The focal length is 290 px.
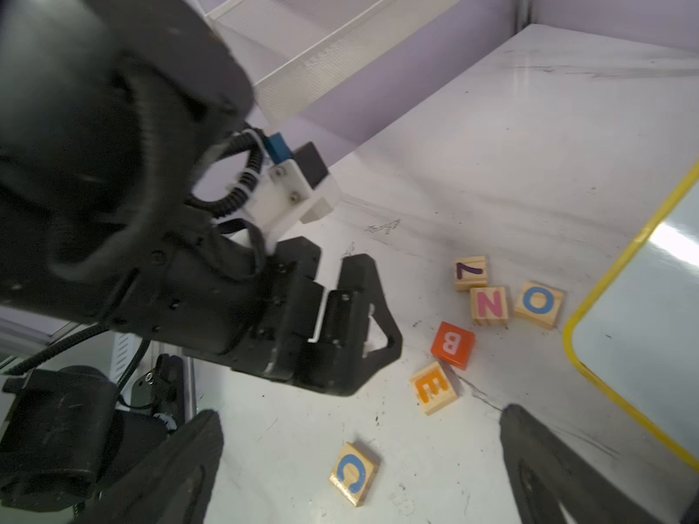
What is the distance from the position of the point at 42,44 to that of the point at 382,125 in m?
0.526

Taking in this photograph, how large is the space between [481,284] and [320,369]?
19.9 cm

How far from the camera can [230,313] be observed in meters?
0.142

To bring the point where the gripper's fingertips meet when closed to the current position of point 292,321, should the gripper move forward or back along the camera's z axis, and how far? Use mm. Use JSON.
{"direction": "forward", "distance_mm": 42}

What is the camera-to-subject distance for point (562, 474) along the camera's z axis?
0.067 m

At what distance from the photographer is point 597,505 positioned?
0.058 metres

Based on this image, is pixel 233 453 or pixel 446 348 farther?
pixel 233 453

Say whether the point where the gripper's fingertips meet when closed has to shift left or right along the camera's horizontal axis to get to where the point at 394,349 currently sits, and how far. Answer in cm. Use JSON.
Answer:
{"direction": "right", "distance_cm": 2.6}

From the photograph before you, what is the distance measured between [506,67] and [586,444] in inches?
19.03

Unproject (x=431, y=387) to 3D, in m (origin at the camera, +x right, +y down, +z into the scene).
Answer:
(0.069, 0.098, 0.248)

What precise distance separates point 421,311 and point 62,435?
1.002 feet

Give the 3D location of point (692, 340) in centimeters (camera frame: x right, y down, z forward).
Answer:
(20.1, 4.3, 16.7)

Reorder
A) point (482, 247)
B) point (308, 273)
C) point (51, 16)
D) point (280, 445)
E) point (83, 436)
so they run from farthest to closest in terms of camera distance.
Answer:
point (482, 247)
point (280, 445)
point (83, 436)
point (308, 273)
point (51, 16)

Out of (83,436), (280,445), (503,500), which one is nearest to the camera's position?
(503,500)

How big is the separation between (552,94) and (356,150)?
28.5cm

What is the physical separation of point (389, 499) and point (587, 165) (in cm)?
36.4

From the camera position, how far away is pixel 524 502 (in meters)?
0.083

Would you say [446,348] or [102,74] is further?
[446,348]

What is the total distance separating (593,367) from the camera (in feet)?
0.669

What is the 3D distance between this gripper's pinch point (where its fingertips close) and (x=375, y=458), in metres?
0.187

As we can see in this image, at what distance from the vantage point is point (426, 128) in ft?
1.481

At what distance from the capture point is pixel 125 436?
11.08 inches

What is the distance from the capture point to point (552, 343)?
9.53 inches

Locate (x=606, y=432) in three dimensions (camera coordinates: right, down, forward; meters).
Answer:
(0.180, 0.111, 0.203)

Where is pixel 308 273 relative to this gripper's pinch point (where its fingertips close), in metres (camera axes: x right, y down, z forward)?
(-0.023, -0.044, 0.052)

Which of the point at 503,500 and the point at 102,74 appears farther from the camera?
the point at 503,500

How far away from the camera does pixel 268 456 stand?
0.935 ft
